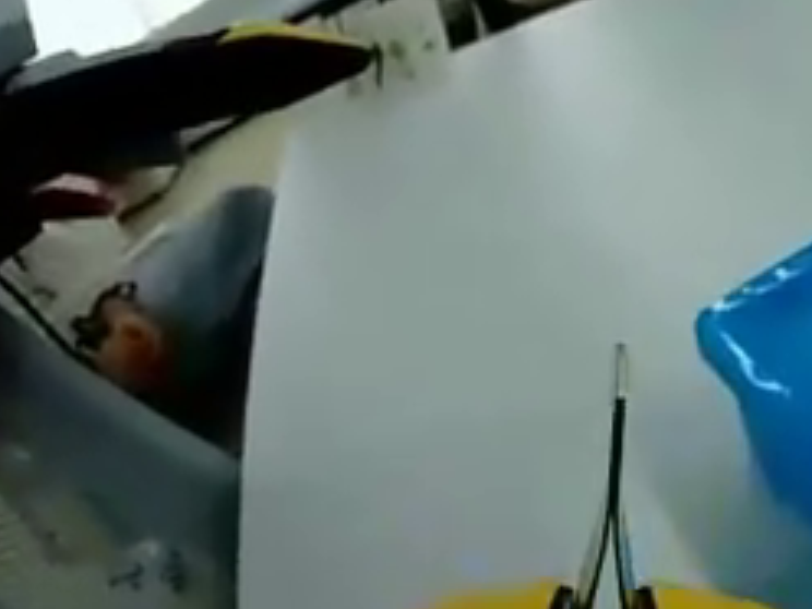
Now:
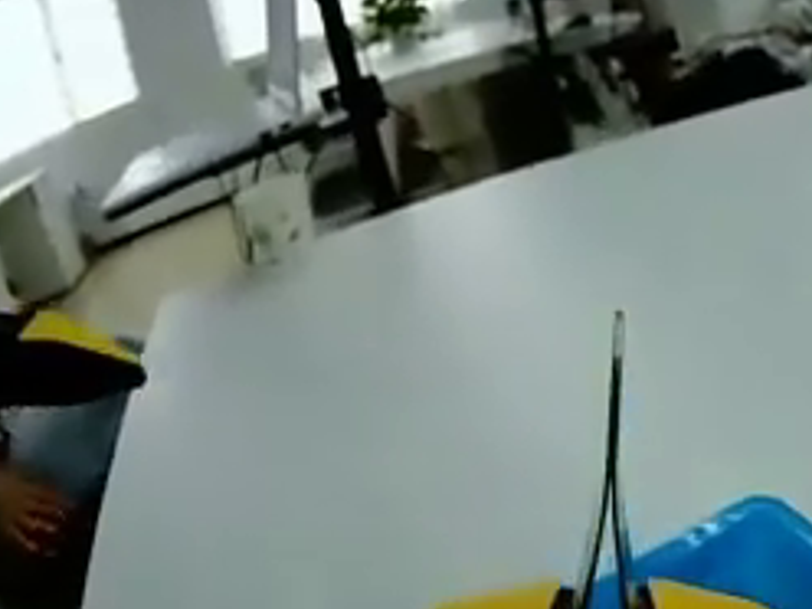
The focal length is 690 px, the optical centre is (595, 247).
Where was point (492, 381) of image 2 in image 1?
[660, 134]
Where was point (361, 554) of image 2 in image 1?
[555, 288]
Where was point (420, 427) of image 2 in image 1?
[594, 177]
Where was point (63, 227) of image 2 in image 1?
hidden
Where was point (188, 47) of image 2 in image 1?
out of view
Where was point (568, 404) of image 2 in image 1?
[741, 142]
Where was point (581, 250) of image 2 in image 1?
[720, 31]
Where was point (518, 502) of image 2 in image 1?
[712, 222]
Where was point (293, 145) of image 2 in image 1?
out of view
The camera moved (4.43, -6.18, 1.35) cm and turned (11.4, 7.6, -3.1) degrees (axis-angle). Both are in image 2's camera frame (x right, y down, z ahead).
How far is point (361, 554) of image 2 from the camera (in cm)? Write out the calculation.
Same point in image 1: (555, 288)
Lens distortion: too large to triangulate
Estimated depth ≈ 27.0 cm
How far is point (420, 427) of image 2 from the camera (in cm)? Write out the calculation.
Same point in image 1: (594, 177)
Lens distortion: too large to triangulate
Estimated depth ≈ 35.1 cm
